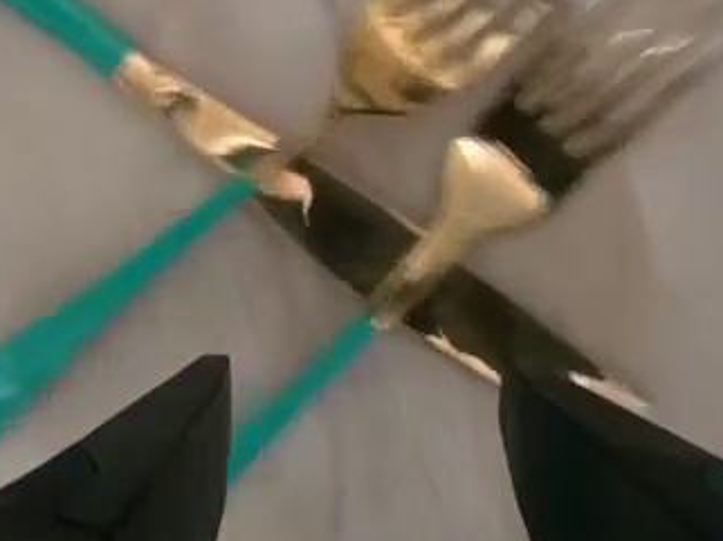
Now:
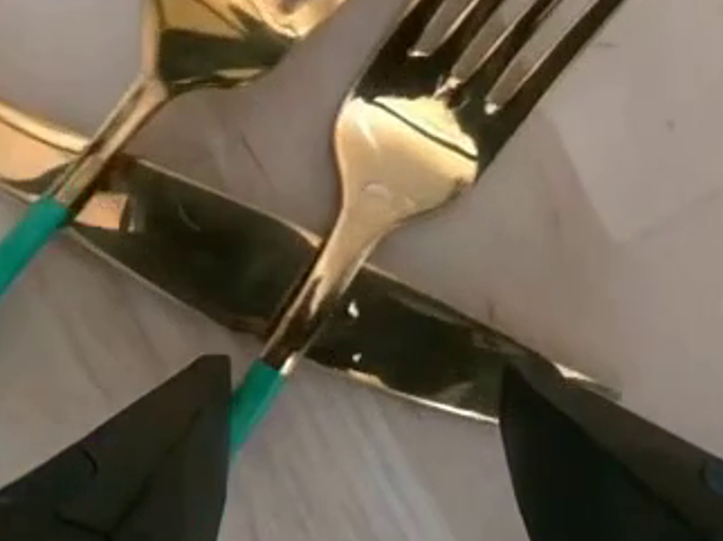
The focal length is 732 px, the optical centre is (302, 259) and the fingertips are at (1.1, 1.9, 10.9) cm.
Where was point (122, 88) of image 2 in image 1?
[313, 108]
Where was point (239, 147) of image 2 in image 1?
[381, 158]
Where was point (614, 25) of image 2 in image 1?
[683, 110]
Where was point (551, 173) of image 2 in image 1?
[613, 217]
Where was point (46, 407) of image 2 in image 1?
[210, 329]
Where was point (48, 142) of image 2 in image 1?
[252, 134]
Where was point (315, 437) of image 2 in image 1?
[397, 385]
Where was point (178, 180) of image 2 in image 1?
[333, 177]
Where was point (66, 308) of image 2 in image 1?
[239, 257]
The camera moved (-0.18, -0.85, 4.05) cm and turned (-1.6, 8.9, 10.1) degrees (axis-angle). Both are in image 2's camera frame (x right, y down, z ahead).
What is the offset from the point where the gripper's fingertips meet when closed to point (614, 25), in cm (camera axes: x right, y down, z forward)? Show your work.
Same point in image 1: (683, 110)
Lens distortion: small
With the camera's turn undone = (683, 110) rotated by (1.6, -8.9, -10.1) degrees = (520, 47)
Disparity in x = 520 - 614 = -94 px
Pixels from centre = 520 - 302 = 218 px
Depth = (focal length × move right - pixels from centre × move ahead) / disparity = (732 × (-0.18) - 218 × 4.05) / (-94) = (-131.76 - 882.9) / (-94) = -1014.66 / (-94) = 10.8 cm
Right of the camera = (x - centre x) × depth / focal length = (614 - 302) × 10.8 / 732 = 4.6 cm
Down from the camera = (y - centre y) × depth / focal length = (25 - 259) × 10.8 / 732 = -3.5 cm
Offset = (right, down, depth) - fingertips = (4.6, -3.5, 10.8) - (1.1, 1.9, 10.9) = (3.5, -5.4, -0.1) cm
Between the fingers? no
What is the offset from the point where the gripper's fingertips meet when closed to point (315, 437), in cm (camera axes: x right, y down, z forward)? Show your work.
Same point in image 1: (397, 385)
Lens distortion: small
With the camera's turn undone = (397, 385) rotated by (1.6, -8.9, -10.1) degrees = (302, 355)
Disparity in y = 355 - 437 = -82 px
Pixels from centre = 355 - 259 = 96 px
Depth = (focal length × move down - pixels from centre × move ahead) / disparity = (732 × (-0.85) - 96 × 4.05) / (-82) = (-622.2 - 388.8) / (-82) = -1011 / (-82) = 12.3 cm
Right of the camera = (x - centre x) × depth / focal length = (315 - 302) × 12.3 / 732 = 0.2 cm
Down from the camera = (y - centre y) × depth / focal length = (437 - 259) × 12.3 / 732 = 3.0 cm
Offset = (right, down, depth) - fingertips = (0.2, 3.0, 12.3) - (1.1, 1.9, 10.9) = (-0.9, 1.1, 1.4) cm
Between the fingers? maybe
